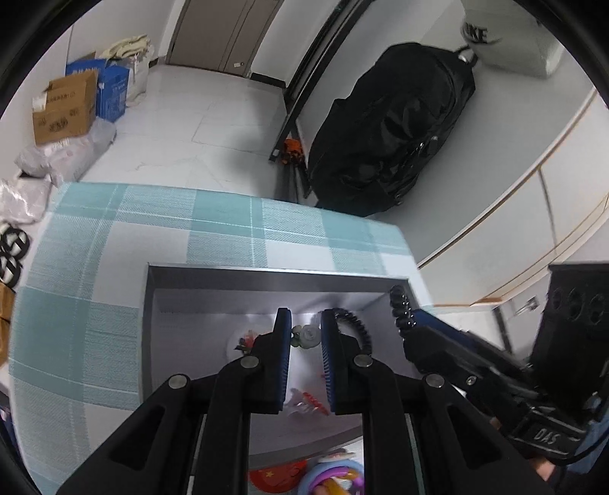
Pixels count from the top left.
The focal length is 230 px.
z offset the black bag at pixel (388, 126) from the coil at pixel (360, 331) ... 14.5 cm.
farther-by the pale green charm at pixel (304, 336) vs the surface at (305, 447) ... 3.6 cm.
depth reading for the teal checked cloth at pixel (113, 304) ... 12.1 cm.
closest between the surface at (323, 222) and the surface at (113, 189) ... The surface at (113, 189).
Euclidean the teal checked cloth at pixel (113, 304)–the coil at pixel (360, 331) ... 19.7 cm.
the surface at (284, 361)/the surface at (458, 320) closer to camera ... The surface at (284, 361).
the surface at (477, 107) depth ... 28.9 cm.
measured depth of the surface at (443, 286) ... 60.0 cm.
